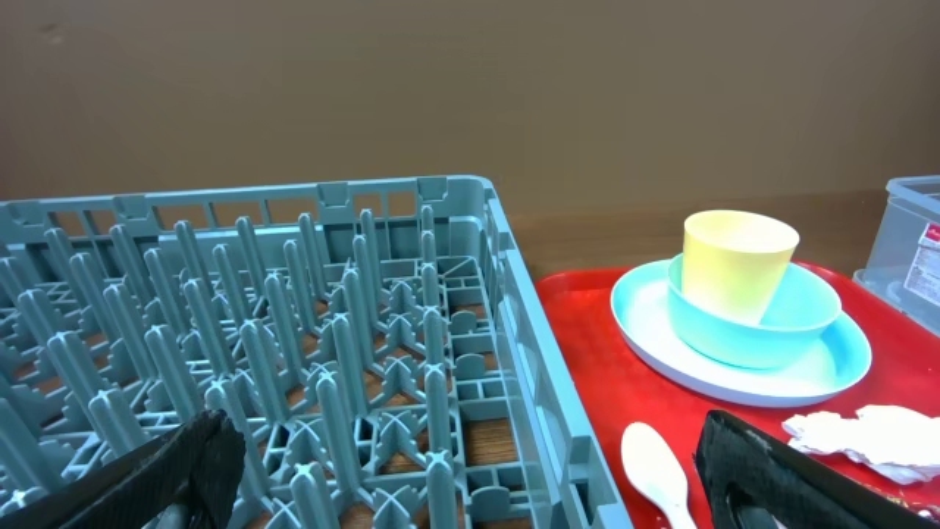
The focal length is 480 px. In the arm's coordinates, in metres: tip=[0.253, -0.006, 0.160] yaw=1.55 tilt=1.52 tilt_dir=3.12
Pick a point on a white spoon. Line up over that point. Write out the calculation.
White spoon: pixel (651, 463)
Where the gripper would land: below the picture
Gap right in the picture ≈ 0.102 m
Gap up in the picture ≈ 0.119 m
Picture right, in the arm's axes = (cos(yaw), sin(yaw)) = (cos(1.55), sin(1.55)) = (0.021, 1.000)
Picture up, in the arm's axes = (-sin(yaw), cos(yaw)) = (-1.000, 0.021)
Move = gap right × picture right + gap up × picture up = 0.102 × (0.021, 1.000) + 0.119 × (-1.000, 0.021) = (-0.117, 0.104) m
Target = tip + move = (0.253, -0.006) + (-0.117, 0.104) = (0.136, 0.098) m
Distance to move = √((-0.117)² + 0.104²) = 0.157 m
Lined up already (within 0.02 m)? 0.157 ≥ 0.02, so no
